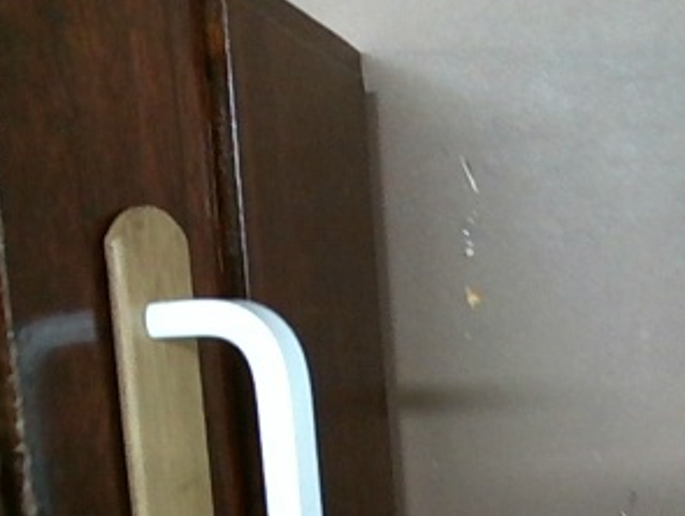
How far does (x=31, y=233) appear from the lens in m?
0.17

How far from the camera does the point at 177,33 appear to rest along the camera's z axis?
222 millimetres

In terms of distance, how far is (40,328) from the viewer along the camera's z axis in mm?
165

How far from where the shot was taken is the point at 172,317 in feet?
0.62

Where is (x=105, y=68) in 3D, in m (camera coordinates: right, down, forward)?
(-0.047, -0.037, 0.192)

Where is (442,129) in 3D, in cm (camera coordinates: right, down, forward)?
(3.7, -4.6, 33.4)

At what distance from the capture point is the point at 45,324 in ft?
0.55

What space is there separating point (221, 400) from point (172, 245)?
38mm

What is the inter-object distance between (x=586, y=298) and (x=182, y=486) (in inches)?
6.82

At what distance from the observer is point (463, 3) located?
33.3cm

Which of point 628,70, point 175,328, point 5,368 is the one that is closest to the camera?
point 5,368

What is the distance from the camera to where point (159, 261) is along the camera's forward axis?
19.9cm

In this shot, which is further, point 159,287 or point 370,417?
point 370,417

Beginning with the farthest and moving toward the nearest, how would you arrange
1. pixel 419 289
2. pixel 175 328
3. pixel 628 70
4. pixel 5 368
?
pixel 419 289, pixel 628 70, pixel 175 328, pixel 5 368

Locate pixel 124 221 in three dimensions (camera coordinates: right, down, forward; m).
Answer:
(-0.044, -0.007, 0.190)

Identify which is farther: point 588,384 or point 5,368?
point 588,384

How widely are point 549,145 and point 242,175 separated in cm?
12.9

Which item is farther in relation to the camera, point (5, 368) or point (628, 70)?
point (628, 70)

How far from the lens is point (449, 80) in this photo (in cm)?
33.4

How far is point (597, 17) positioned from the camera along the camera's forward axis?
0.32 metres

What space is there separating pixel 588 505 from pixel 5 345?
0.731ft

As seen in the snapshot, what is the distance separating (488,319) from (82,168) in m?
0.18

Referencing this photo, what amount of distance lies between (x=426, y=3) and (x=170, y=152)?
158mm
